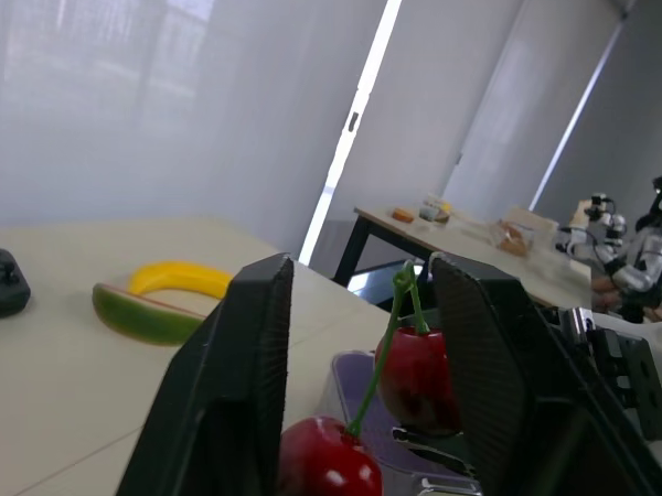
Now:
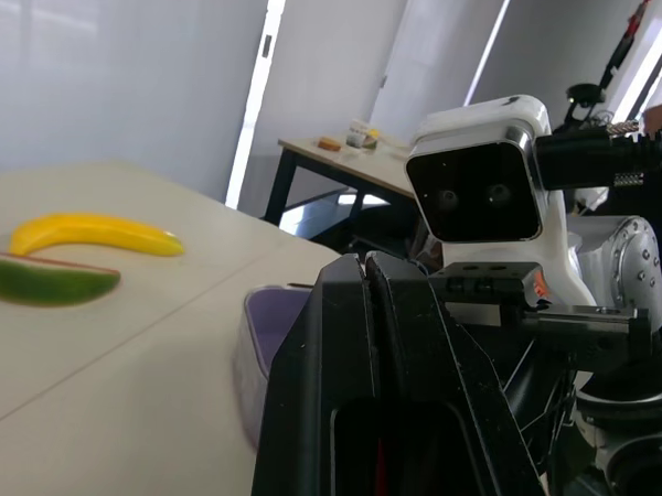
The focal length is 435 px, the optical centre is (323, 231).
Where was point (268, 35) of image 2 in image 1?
[355, 112]
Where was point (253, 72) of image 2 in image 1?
[337, 144]
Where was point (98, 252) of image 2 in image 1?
[197, 300]
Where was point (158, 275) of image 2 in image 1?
hidden
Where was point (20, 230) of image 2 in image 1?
[138, 273]
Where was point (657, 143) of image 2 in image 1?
moved
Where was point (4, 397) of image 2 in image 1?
[122, 421]
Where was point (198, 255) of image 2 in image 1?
hidden
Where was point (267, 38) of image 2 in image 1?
[354, 114]
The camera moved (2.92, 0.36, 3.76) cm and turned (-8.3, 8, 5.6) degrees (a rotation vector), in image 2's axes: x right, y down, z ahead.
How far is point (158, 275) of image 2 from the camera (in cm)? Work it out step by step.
Match in image 1: hidden, so can't triangulate
Depth by eye ≈ 50.1 cm
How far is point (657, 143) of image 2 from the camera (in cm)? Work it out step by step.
Match in image 1: it moved, so can't triangulate
Depth by eye ≈ 12.5 cm
